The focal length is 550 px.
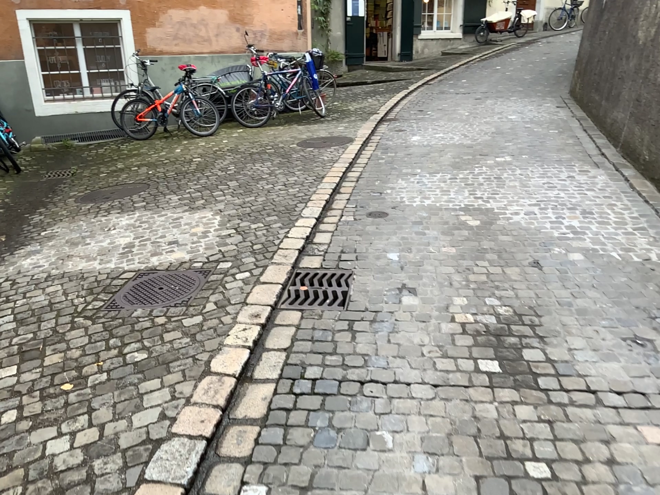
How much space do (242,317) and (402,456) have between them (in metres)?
1.18

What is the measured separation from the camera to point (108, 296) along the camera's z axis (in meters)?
3.22

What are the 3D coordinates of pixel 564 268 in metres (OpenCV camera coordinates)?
(1.44, 0.12, 3.28)

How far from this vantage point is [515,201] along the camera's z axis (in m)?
4.44

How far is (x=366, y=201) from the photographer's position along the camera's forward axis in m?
4.57

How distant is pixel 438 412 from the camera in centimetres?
215

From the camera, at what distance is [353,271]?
3.38 meters

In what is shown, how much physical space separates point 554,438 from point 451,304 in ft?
3.41

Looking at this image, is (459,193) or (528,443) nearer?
(528,443)

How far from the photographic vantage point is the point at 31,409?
7.34ft

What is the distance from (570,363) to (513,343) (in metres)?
0.26

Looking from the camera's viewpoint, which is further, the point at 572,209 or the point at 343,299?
the point at 572,209

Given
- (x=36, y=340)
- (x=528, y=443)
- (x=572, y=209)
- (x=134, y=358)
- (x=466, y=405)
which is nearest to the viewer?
(x=528, y=443)

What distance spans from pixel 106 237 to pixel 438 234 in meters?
2.54

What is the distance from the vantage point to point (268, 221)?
418 centimetres

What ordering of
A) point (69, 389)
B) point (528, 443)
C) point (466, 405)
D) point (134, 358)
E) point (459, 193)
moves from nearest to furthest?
point (528, 443), point (466, 405), point (69, 389), point (134, 358), point (459, 193)

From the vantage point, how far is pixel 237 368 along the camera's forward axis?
7.90 ft

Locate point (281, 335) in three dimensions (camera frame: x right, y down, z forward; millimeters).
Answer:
(-215, 434, 2715)

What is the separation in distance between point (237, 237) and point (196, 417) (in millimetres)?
1974

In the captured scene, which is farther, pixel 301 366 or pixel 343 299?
pixel 343 299

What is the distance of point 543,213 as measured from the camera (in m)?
4.15

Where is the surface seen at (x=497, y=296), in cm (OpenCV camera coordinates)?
(95, 27, 300)

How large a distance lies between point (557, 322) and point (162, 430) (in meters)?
1.92
